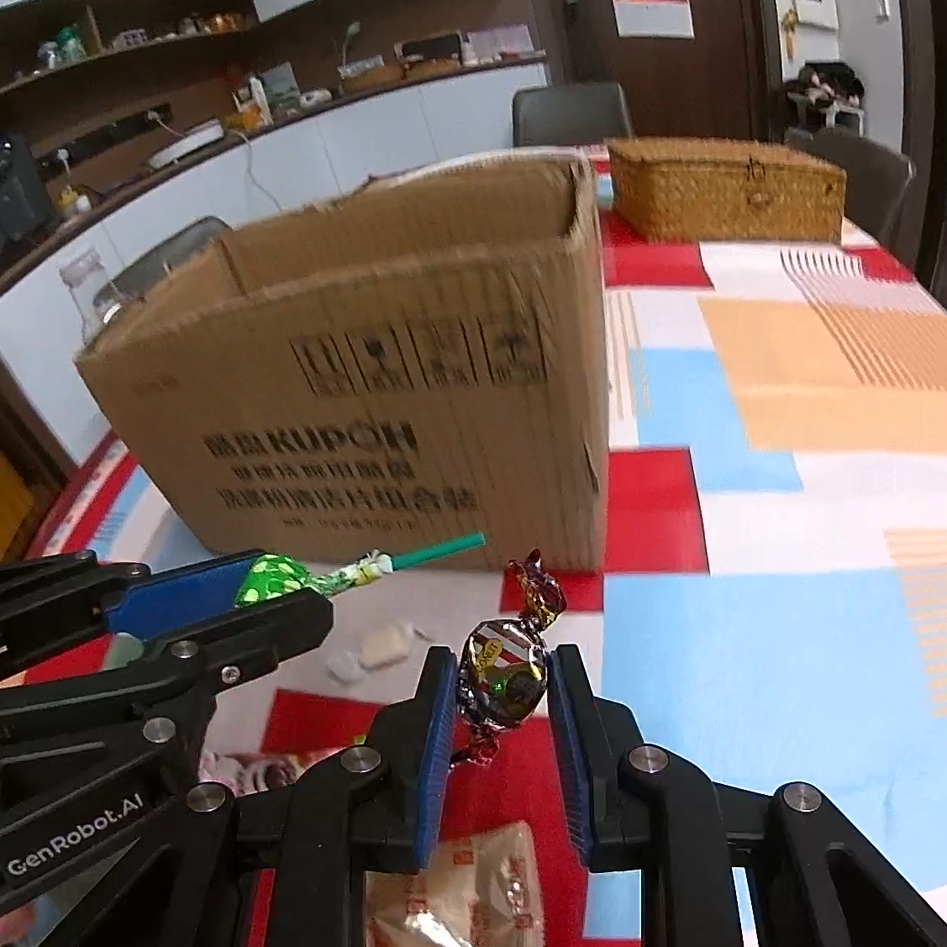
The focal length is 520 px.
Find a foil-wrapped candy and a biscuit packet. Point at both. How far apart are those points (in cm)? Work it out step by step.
Foil-wrapped candy: at (503, 679), depth ≈ 10.6 cm
Biscuit packet: at (461, 910), depth ≈ 12.6 cm
Gap across the image ≈ 8.6 cm
Depth gap = 12.6 − 10.6 = 2.0 cm
Straight-line distance = √(gap across the image² + depth gap²) = √(8.6² + 2.0²) = 8.8 cm
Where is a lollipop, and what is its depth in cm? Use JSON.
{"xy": [270, 578], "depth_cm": 13.6}
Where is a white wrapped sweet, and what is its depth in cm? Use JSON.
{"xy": [381, 645], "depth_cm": 22.4}
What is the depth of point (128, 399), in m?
0.183
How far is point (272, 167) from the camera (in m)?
1.289
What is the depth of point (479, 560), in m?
0.236
